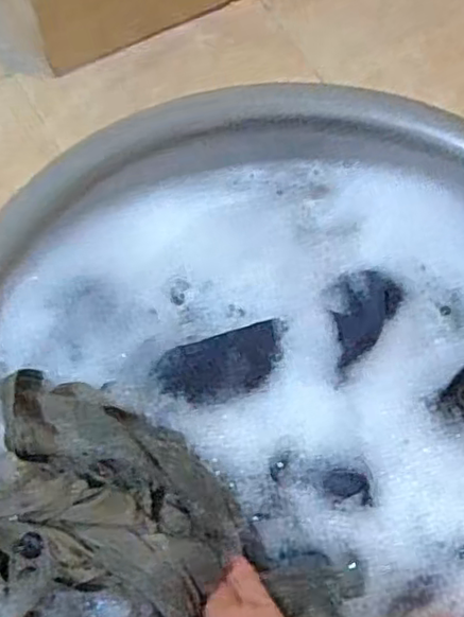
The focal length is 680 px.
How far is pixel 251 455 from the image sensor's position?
19.24 inches

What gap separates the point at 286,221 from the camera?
1.982ft

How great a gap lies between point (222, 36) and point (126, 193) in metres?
0.352

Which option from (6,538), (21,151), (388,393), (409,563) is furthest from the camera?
(21,151)

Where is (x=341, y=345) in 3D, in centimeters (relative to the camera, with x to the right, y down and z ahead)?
(8.6, 3.0, 52.8)

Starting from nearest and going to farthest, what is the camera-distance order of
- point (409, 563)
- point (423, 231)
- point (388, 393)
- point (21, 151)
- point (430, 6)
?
point (409, 563), point (388, 393), point (423, 231), point (21, 151), point (430, 6)

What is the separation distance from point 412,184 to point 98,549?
0.403 metres

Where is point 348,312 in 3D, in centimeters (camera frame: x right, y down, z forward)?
(9.4, 0.4, 54.7)

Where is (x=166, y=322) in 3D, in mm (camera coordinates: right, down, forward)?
(-52, 13, 548)

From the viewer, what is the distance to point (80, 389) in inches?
19.53

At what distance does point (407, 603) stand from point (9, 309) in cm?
36.1

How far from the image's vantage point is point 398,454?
492 millimetres

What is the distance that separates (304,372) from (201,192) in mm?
187

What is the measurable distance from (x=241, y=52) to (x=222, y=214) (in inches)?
12.47

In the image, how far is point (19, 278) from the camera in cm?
52.4

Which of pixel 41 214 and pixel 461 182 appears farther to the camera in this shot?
pixel 461 182

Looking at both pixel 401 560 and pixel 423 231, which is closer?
pixel 401 560

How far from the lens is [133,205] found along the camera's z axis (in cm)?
57.6

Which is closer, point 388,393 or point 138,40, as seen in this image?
point 388,393

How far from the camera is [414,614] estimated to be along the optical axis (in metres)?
0.460

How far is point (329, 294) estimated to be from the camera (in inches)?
22.21

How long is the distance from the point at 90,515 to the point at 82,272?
205 millimetres

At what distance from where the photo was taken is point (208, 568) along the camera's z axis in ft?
1.449
